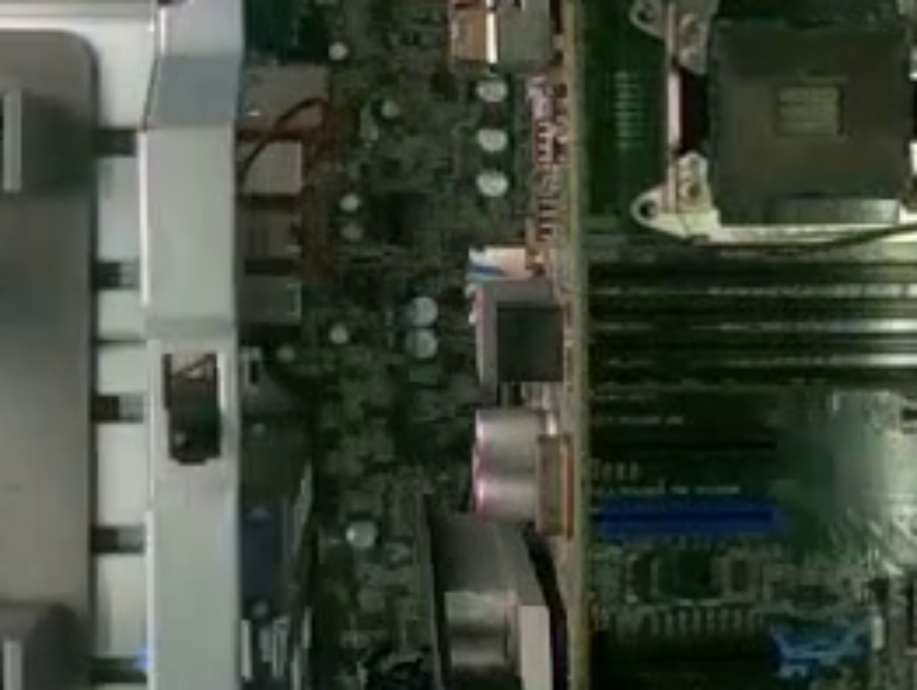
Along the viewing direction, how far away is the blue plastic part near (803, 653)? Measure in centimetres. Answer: 39.3 cm.
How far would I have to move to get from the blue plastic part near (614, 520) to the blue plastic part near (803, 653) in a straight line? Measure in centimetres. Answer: 6.5 cm.
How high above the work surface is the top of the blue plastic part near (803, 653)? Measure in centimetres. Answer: 2.5 cm.
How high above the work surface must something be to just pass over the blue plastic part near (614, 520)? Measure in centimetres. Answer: 1.7 cm.
